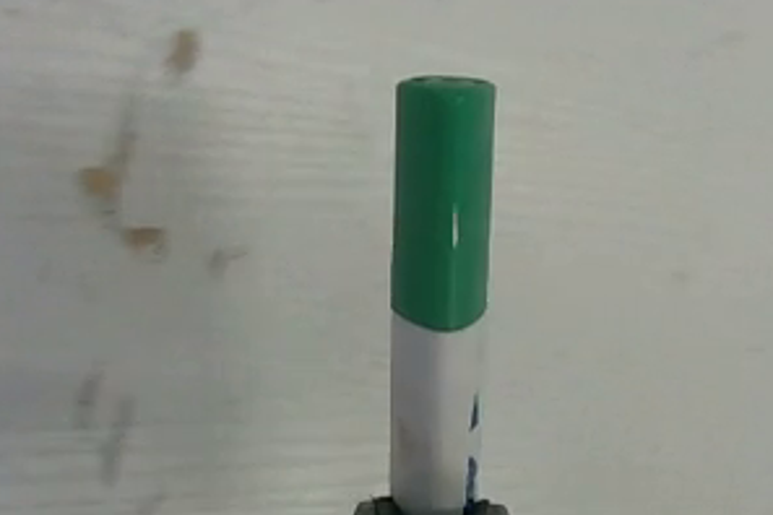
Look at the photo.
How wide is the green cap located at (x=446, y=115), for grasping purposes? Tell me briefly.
I'd estimate 1.2 cm.
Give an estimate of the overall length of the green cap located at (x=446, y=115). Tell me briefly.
Roughly 3.1 cm at its longest.
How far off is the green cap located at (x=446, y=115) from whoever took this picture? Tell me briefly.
Roughly 11.9 cm.
